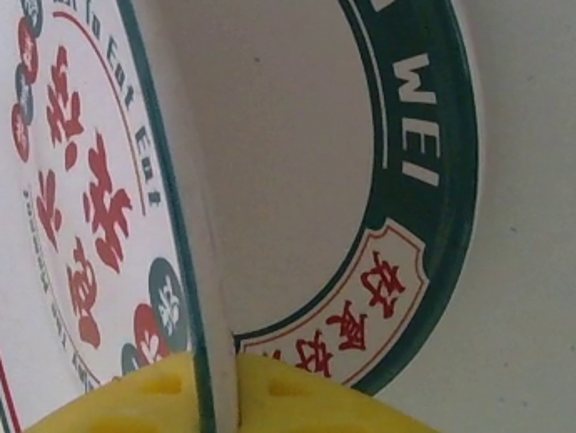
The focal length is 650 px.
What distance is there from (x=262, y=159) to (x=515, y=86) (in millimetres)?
60

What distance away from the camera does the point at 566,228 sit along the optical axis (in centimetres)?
14.7

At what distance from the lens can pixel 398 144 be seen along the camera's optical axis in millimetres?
142

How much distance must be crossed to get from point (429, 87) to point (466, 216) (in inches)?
1.11

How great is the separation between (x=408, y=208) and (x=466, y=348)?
45 mm

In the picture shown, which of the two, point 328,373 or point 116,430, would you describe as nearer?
point 116,430

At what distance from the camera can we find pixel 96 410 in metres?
0.075

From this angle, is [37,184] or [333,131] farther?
[37,184]

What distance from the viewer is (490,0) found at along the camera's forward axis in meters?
0.138

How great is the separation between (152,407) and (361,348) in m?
0.093

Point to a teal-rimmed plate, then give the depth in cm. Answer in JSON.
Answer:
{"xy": [428, 82], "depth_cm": 13.3}

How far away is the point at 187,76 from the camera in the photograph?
0.165 m

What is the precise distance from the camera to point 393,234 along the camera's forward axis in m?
0.150

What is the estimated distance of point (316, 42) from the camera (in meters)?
0.144

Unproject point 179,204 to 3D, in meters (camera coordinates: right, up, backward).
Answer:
(-0.012, 0.001, -0.069)

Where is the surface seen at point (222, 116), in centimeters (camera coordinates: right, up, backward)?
(-1.7, 2.5, -16.4)

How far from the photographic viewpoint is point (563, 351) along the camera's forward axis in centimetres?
15.7
